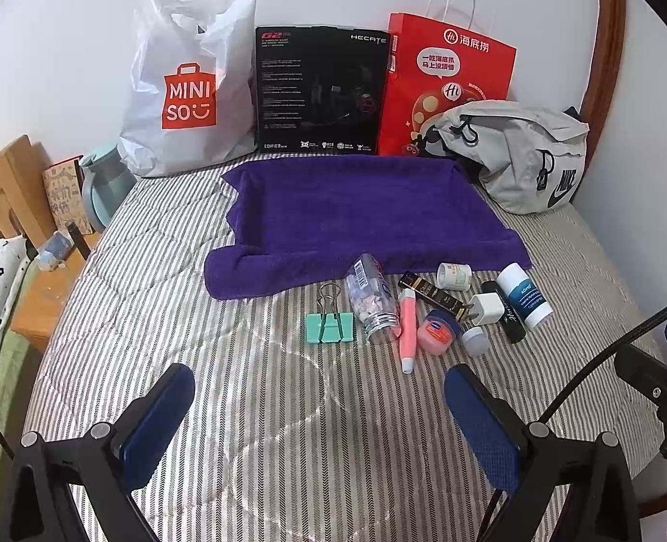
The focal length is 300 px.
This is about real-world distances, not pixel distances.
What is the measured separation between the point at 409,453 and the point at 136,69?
0.599m

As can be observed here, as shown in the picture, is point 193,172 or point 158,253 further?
point 193,172

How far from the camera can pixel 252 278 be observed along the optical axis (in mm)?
275

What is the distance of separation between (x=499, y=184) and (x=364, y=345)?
0.362 meters

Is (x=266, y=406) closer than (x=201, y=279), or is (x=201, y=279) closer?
(x=266, y=406)

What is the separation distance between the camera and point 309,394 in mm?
226

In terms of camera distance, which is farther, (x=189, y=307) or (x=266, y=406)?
(x=189, y=307)

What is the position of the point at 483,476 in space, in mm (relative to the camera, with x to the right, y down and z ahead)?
(126, 167, 178)

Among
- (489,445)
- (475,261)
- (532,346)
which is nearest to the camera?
(489,445)

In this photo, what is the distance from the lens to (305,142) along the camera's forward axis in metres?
0.490

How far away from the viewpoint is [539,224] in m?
0.432

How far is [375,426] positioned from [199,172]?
1.528 ft

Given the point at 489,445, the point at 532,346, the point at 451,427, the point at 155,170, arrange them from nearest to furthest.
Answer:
the point at 489,445
the point at 451,427
the point at 532,346
the point at 155,170

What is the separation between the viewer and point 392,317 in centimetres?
25.5

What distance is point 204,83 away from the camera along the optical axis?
1.089 ft

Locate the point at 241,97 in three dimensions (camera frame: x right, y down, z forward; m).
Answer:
(-0.141, -0.274, 0.395)

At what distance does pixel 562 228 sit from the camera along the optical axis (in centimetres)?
43.7

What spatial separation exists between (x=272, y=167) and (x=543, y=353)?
1.391 ft

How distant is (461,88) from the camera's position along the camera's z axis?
0.397m

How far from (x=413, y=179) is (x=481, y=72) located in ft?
0.791

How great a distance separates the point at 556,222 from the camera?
1.470 ft

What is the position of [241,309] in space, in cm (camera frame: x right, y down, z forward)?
(-9.0, 3.7, 28.1)

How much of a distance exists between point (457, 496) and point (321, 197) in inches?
15.04
